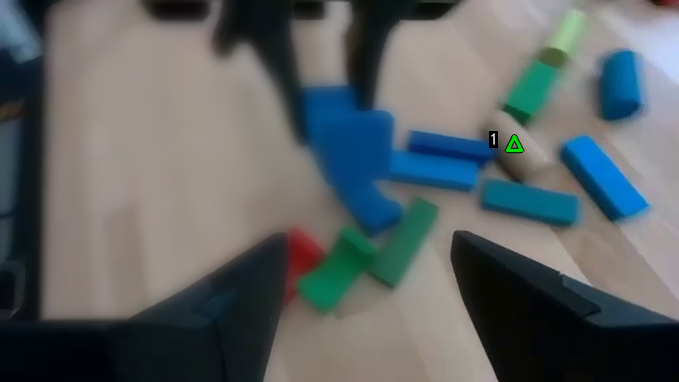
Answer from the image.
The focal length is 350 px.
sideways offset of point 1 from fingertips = 13.7 centimetres right
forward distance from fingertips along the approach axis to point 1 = 18.8 centimetres
